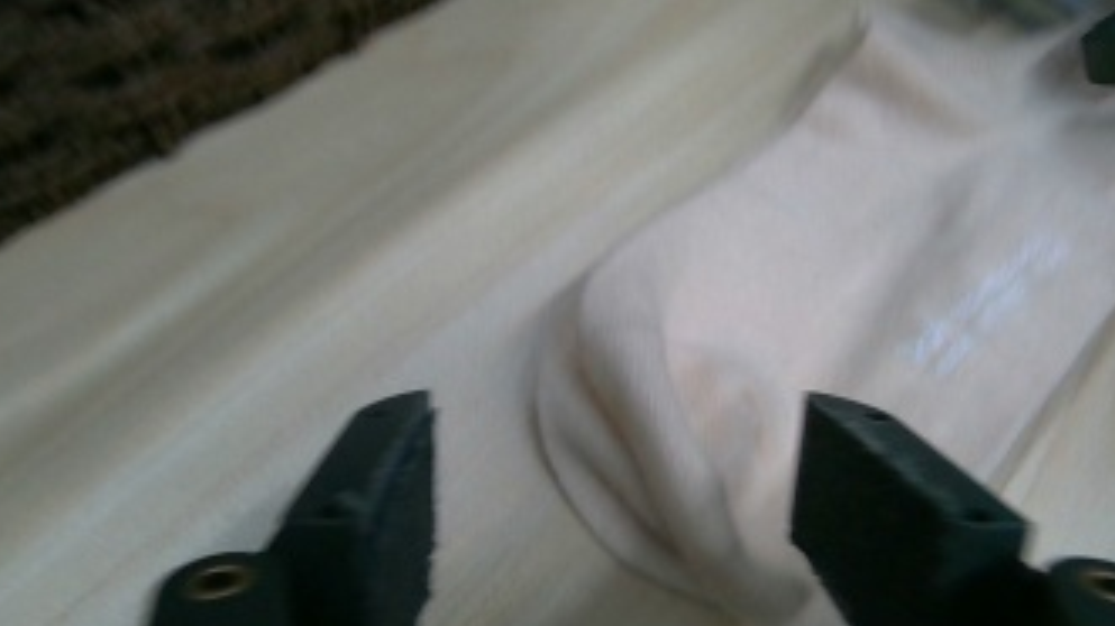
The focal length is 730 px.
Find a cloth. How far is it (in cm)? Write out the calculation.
Pixel: (901, 270)
Endpoints: (746, 168), (1007, 454)
Span in pixels = sqrt((1007 - 746)**2 + (454 - 168)**2) = 387 px
Actual span ~ 8.5 cm
Depth = focal length * actual span / span in pixels = 730 * 8.5 / 387 = 16.0 cm
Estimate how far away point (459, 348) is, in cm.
14.6
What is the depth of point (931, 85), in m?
0.184
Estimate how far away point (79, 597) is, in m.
0.117
